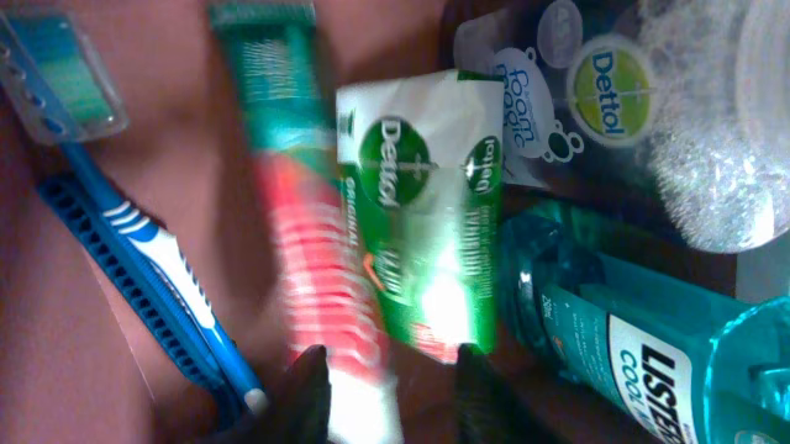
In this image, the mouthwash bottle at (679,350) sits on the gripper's right.
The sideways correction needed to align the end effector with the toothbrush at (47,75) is 0.097 m left.
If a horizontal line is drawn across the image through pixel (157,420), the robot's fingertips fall above it.
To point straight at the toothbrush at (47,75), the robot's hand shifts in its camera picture up.
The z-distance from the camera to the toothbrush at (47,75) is 0.112 m.
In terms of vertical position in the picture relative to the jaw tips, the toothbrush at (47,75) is further up.
